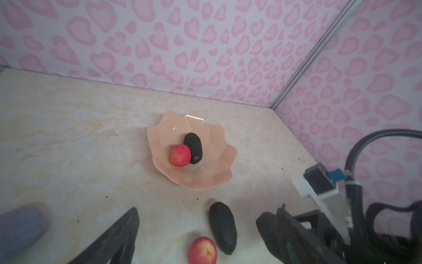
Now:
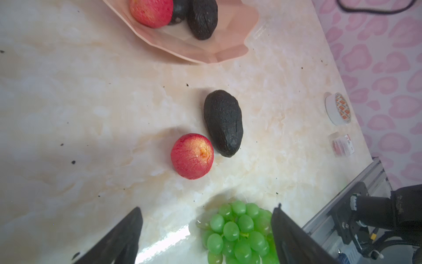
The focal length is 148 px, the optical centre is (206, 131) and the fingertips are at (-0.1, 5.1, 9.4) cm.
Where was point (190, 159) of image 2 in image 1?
[201, 257]
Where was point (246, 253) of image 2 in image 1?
out of view
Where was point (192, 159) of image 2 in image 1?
[202, 257]
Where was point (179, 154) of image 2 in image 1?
[193, 254]
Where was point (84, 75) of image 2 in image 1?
[140, 202]
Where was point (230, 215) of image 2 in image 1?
out of view
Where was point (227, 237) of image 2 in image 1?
out of view
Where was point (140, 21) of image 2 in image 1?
[174, 164]
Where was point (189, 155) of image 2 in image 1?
[200, 254]
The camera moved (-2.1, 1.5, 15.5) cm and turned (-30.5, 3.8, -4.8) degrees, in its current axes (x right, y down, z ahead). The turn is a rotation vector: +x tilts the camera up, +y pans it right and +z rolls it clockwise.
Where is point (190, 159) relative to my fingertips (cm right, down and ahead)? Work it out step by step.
Same point in image 1: (201, 257)
Lens distortion: small
Without the rotation = (201, 257) rotated by (30.5, -3.8, 4.8) degrees = (188, 156)
Shift in y = 156 - 159 = -3 px, too small to triangulate
Depth ≈ 16.3 cm
Right of the camera ≈ -1.7 cm
Down from the camera ≈ 2.8 cm
From the fingertips = (right, down, depth) - fingertips = (-1.7, 2.8, 16.3) - (-0.1, 5.1, 9.4) = (-1.6, -2.3, 6.9) cm
Between the fingers? no
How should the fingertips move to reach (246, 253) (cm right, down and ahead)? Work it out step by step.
Same point in image 1: out of view, so can't triangulate
Depth ≈ 16.0 cm
Right of the camera ≈ 4.4 cm
Down from the camera ≈ 12.4 cm
From the fingertips = (right, down, depth) - fingertips = (4.4, 12.4, 16.0) - (-0.1, 5.1, 9.4) = (4.5, 7.3, 6.6) cm
Between the fingers? no
